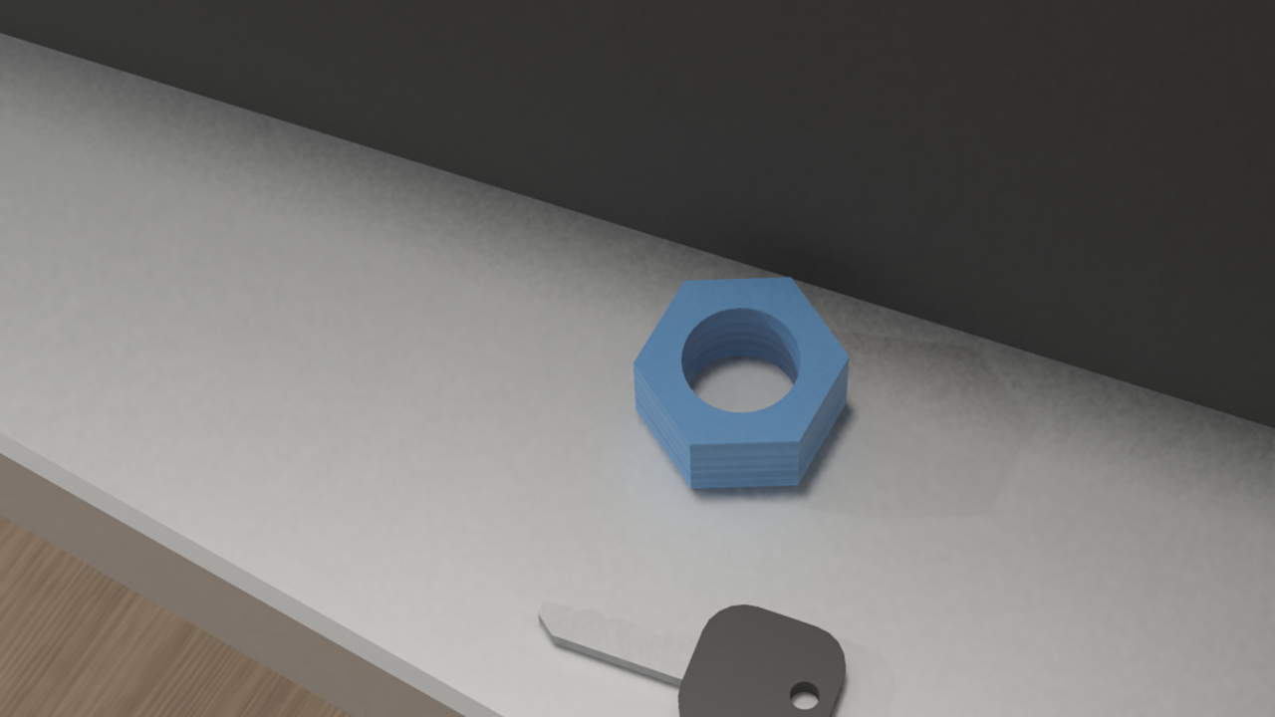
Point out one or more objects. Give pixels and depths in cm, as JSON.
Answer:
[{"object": "nut", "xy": [733, 331], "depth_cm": 46.9}]

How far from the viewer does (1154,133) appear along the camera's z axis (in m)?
0.417

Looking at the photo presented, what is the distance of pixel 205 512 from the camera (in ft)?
1.526

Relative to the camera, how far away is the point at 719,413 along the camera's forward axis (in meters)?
0.455

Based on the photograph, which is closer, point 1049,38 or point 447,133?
point 1049,38

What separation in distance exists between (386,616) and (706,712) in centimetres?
4.6

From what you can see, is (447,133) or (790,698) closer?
(790,698)

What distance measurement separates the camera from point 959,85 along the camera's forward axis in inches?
16.67

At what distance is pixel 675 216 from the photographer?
0.478m

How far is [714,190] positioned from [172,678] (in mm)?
1028

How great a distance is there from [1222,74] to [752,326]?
9.0cm

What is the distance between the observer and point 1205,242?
434 millimetres

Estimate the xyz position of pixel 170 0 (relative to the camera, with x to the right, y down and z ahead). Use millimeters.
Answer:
(-67, -51, 478)

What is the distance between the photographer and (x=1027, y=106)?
0.422 meters

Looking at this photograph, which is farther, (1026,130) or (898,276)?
(898,276)

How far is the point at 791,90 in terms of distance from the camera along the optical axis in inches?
17.27

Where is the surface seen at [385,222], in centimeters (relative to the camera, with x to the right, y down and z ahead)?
(-3.7, -2.0, 48.7)

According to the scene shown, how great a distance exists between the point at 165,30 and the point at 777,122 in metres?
0.097
